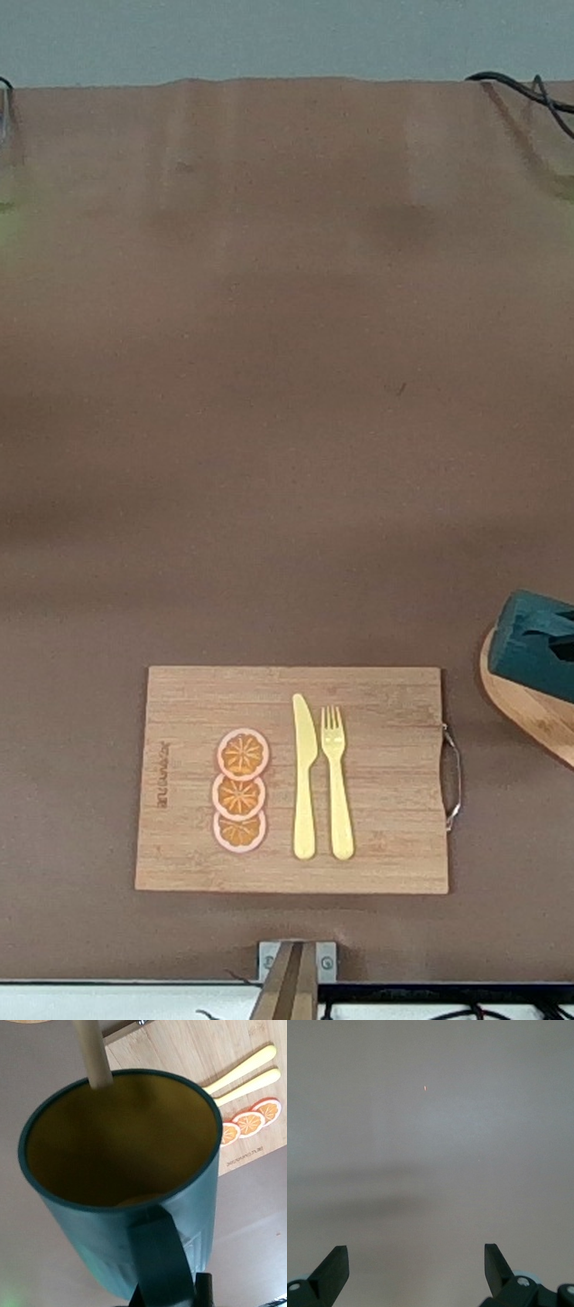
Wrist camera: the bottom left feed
the cup @ column 122, row 1161 width: 3 inches.
3D distance between the rack @ column 82, row 1025 and the cup @ column 122, row 1161: 3 inches.
longest extent of the cup @ column 122, row 1161: 4 inches.
